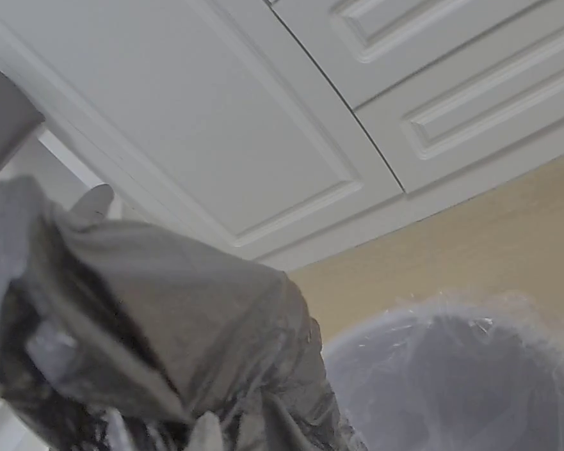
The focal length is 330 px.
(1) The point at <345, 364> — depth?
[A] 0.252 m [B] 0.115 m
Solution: [A]
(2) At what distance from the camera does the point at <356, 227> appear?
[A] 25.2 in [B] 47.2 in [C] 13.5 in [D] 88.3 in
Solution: [A]
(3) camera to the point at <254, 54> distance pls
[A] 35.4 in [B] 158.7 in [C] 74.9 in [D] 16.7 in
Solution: [D]
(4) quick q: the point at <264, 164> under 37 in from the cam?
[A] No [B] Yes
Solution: [B]
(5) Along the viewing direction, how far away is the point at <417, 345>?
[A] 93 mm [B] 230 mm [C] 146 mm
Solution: [B]
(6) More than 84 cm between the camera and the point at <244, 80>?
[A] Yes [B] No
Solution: [B]
